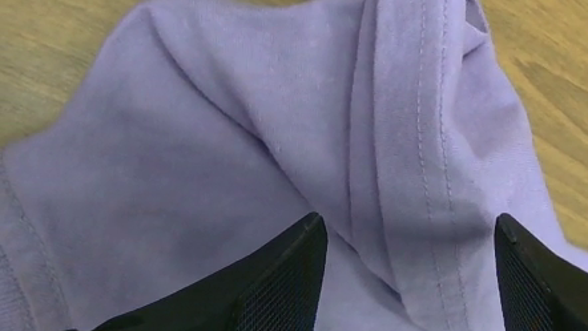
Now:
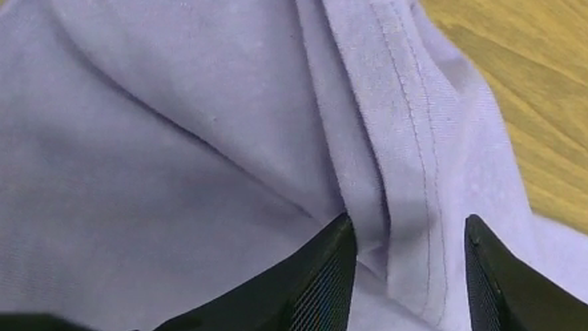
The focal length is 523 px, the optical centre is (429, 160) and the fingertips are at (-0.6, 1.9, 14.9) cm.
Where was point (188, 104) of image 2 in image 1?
[260, 132]
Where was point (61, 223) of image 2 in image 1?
[152, 240]
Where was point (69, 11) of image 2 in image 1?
[169, 33]
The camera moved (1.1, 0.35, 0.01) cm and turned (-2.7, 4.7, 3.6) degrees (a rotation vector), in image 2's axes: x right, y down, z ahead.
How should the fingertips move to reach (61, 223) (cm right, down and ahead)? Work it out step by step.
Same point in image 1: (152, 240)
Lens distortion: small
With the camera's turn undone = (152, 240) rotated by (2.7, -4.7, -3.6) degrees = (102, 237)
Shift in x = 102 - 61 = 41 px
Pixels from centre = 102 - 429 = -327 px
Depth = (focal length * move right - pixels from centre * move ahead) / shift = (523 * 1.1 - (-327) * 0.01) / 41 = (575.3 - (-3.27)) / 41 = 578.57 / 41 = 14.1 cm
Right of the camera ≈ -10.1 cm
Down from the camera ≈ 1.7 cm
From the fingertips = (right, down, depth) - fingertips = (-10.1, 1.7, 14.1) - (-0.6, 1.9, 14.9) = (-9.5, -0.2, -0.8) cm
Between the fingers? no
